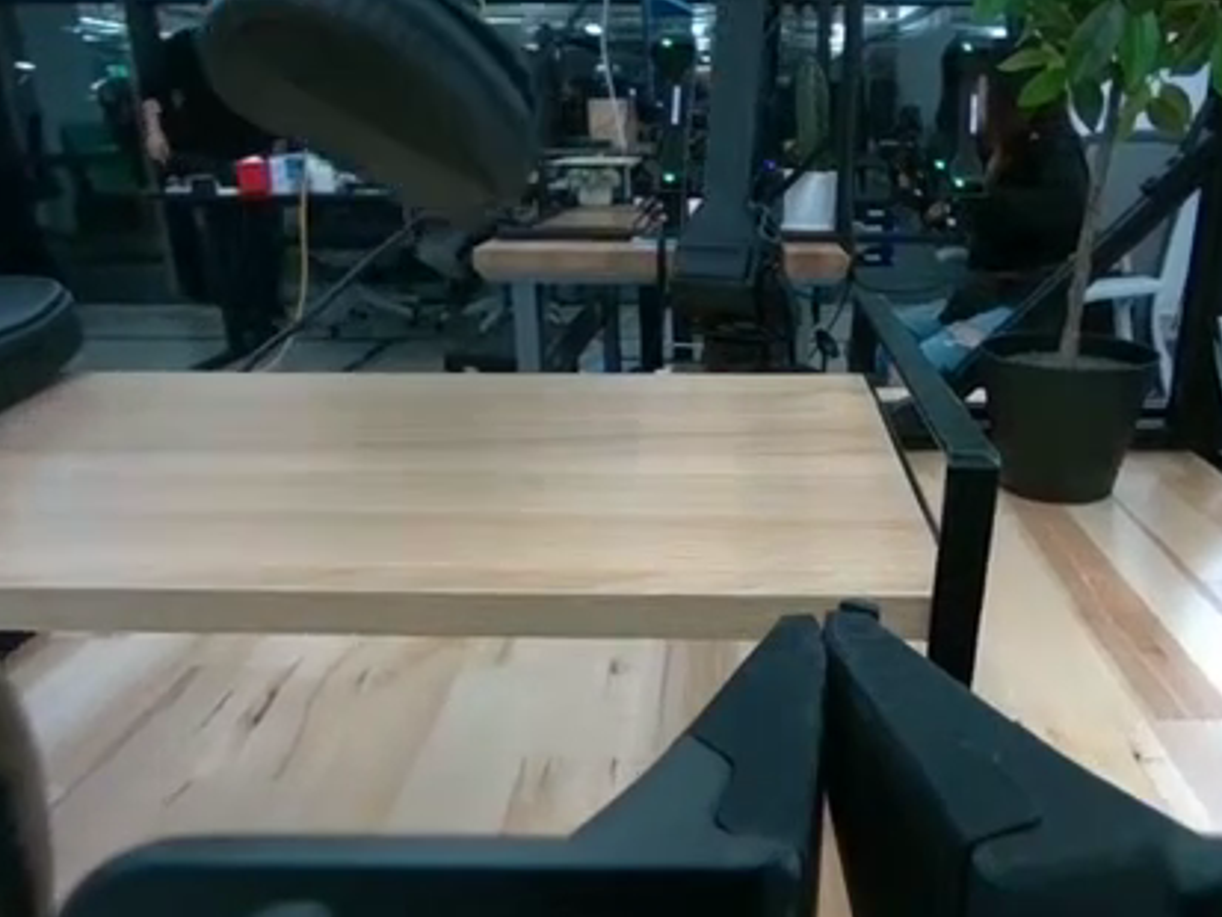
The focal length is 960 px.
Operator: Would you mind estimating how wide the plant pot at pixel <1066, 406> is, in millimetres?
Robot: 94
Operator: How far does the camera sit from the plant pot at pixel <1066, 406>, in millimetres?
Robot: 620
